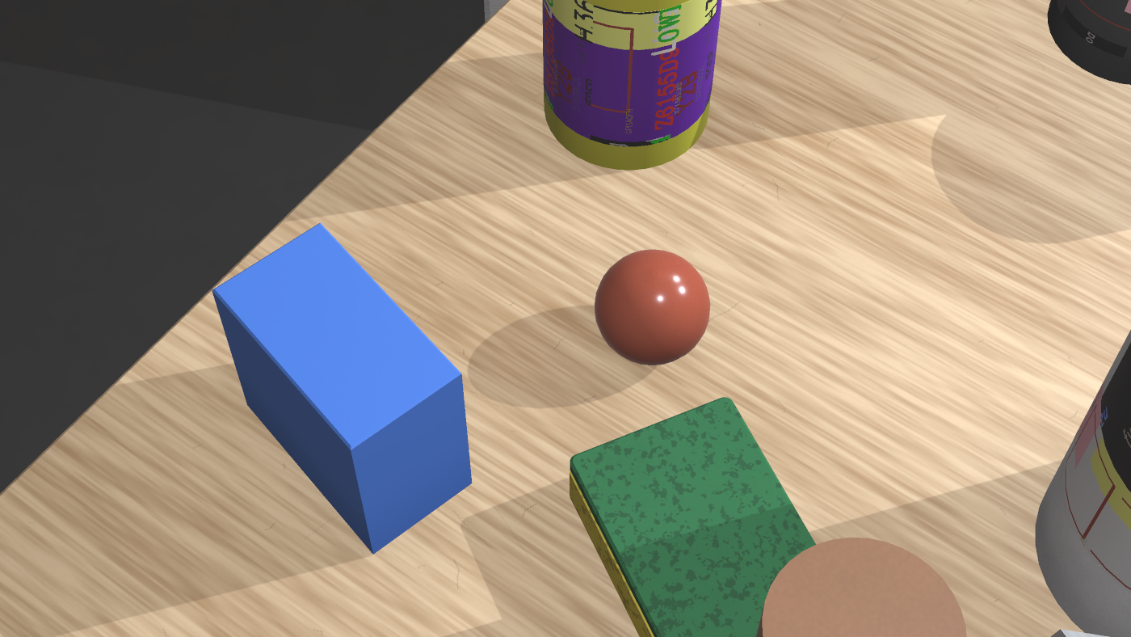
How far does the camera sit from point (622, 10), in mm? Approx. 599 mm
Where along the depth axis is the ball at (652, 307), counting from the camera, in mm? Approx. 590 mm
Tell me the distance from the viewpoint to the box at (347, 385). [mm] Approx. 528 mm
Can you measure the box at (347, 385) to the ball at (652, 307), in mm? Approx. 121 mm
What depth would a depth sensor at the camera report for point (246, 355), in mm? Approx. 562 mm
